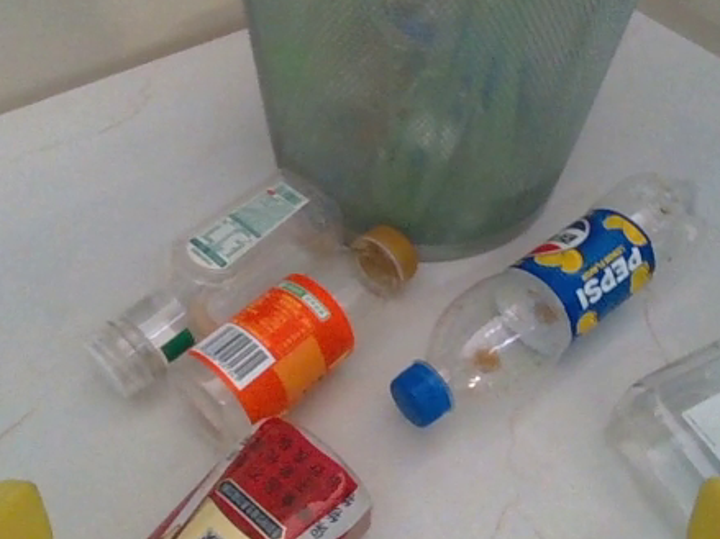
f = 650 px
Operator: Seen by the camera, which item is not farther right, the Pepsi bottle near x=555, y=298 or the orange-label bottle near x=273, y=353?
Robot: the orange-label bottle
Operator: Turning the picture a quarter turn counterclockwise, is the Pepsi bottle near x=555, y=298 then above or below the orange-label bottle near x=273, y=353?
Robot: above
